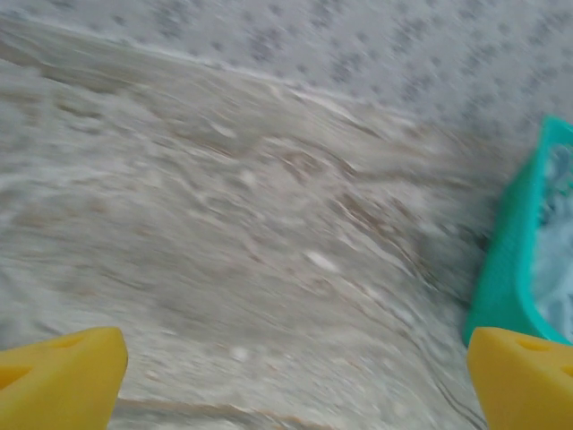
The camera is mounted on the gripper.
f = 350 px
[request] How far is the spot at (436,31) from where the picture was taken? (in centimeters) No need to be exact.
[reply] Looks like 45 cm.
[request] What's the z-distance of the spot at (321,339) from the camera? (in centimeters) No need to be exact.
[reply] I'd estimate 29 cm.
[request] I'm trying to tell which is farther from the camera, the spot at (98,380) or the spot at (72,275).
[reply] My answer is the spot at (72,275).
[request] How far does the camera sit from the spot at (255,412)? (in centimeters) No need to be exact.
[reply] Its depth is about 24 cm.
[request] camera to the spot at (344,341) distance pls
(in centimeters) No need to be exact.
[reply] I'd say 29 cm.
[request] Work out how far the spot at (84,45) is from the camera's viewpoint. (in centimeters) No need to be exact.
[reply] 39 cm from the camera.
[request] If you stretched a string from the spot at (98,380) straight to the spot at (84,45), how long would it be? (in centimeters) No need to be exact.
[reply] Approximately 43 cm.
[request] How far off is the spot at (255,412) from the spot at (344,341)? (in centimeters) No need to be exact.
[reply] About 9 cm.
